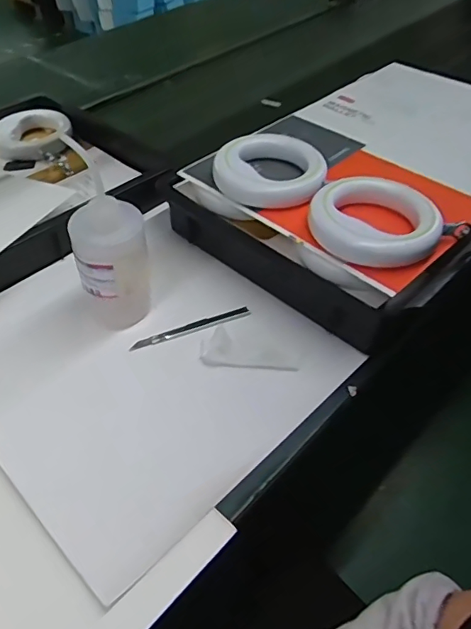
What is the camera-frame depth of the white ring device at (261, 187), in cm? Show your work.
Edge pixels: (212, 169), (328, 169)
True span parallel to the image plane ≈ 13.9 cm
Apparent span = 328 − 212 = 116 px
Focal length ≈ 500 px
Distance = focal length × true span ÷ apparent span = 500 × 13.9 ÷ 116 = 59.9 cm
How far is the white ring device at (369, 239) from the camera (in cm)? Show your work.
Edge pixels: (308, 213), (443, 232)
True span parallel to the image plane ≈ 14.3 cm
Apparent span = √((443 − 308)² + (232 − 213)²) = 136 px
Distance = focal length × true span ÷ apparent span = 500 × 14.3 ÷ 136 = 52.6 cm
